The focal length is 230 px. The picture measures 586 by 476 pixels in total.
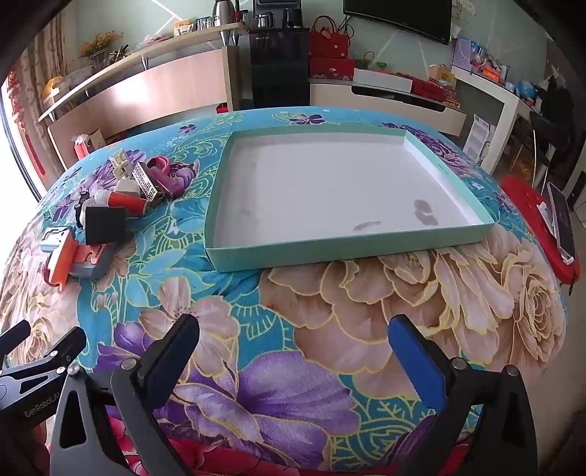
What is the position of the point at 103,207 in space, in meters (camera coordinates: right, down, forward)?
(-0.198, -0.046, 0.170)

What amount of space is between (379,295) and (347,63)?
156.0cm

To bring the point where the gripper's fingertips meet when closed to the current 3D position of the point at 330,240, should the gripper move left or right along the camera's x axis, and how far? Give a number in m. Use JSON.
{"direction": "right", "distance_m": 0.026}

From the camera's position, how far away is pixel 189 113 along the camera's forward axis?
1.297 meters

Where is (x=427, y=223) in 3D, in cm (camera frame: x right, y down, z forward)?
(14.3, -3.0, 20.5)

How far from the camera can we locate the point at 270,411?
11.3 cm

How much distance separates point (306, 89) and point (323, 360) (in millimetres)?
1354

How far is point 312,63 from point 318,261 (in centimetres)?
147.7

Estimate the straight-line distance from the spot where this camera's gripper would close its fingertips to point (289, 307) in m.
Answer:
0.028

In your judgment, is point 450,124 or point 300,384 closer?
point 300,384

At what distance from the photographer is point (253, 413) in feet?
0.364

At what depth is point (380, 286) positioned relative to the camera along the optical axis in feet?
0.541

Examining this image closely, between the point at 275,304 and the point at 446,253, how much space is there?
0.553 ft

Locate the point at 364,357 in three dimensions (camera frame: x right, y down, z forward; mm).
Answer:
(48, 71, 132)

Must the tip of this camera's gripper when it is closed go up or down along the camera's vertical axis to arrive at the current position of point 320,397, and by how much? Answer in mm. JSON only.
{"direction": "down", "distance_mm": 54}

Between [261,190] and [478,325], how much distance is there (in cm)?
25.5

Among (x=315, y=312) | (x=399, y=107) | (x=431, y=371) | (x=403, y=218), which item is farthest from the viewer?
(x=399, y=107)

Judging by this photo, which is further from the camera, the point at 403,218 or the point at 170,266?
the point at 403,218

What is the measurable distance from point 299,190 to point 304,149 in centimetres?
10.1

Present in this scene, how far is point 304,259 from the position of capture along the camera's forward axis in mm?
172

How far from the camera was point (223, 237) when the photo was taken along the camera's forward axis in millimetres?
197

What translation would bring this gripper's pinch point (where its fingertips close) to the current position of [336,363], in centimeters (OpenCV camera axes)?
(2.7, 3.6, 0.2)

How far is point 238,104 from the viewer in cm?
106.2

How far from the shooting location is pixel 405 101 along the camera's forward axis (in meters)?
1.126

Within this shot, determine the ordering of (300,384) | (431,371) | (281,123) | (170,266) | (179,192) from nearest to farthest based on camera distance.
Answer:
1. (431,371)
2. (300,384)
3. (170,266)
4. (179,192)
5. (281,123)

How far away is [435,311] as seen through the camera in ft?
0.483
